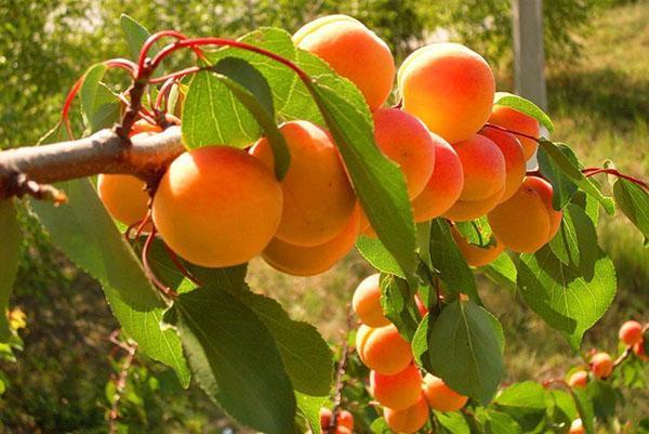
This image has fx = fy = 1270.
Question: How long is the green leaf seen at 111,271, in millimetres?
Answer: 83 mm.

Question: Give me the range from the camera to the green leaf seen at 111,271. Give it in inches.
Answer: 17.4 in.

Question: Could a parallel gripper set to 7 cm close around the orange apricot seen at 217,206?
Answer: Yes.

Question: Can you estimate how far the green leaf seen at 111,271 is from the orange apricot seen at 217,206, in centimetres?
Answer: 4.6 cm.

